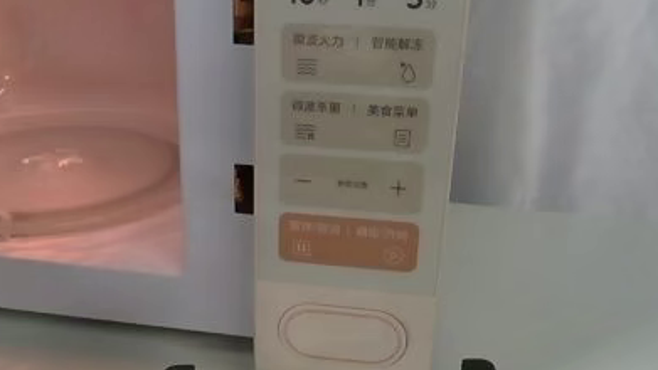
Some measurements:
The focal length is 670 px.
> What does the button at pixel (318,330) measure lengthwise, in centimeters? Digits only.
5.7
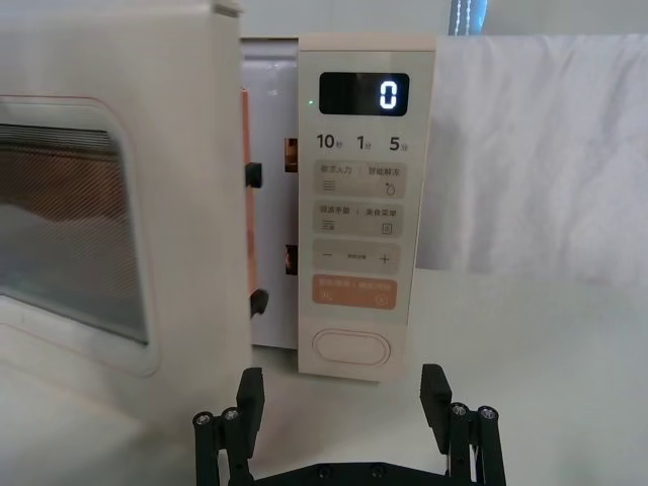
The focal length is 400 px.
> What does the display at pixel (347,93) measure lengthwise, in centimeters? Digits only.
5.2
